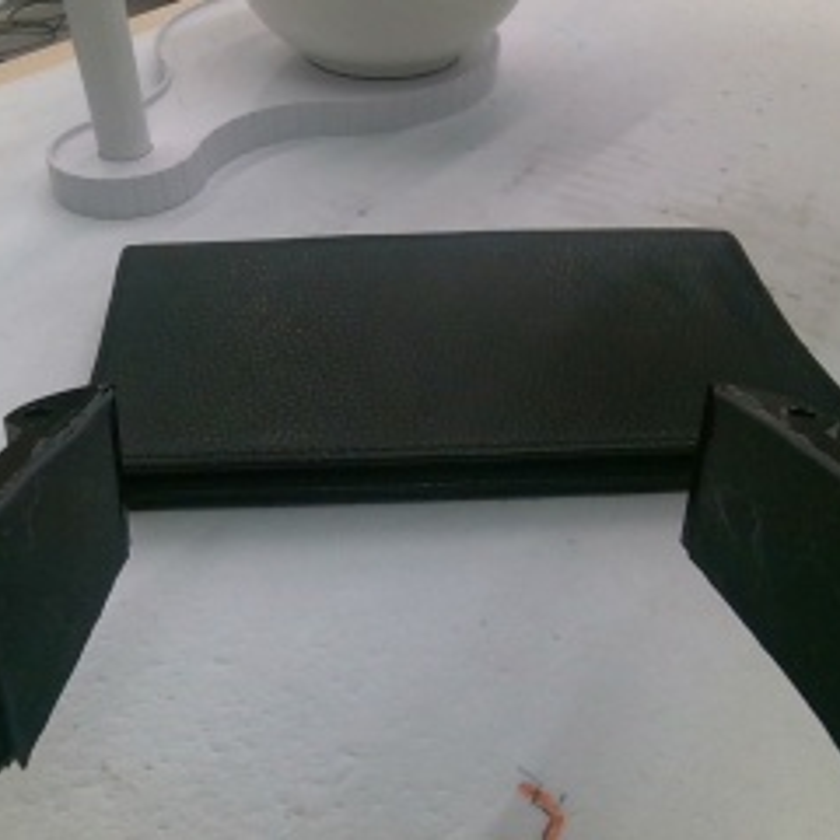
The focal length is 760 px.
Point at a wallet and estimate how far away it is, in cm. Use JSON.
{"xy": [418, 365], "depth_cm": 19.6}
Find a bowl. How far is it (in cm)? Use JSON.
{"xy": [372, 40], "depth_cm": 31.0}
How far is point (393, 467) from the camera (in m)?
0.177
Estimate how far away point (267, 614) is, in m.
0.164
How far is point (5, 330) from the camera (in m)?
0.233
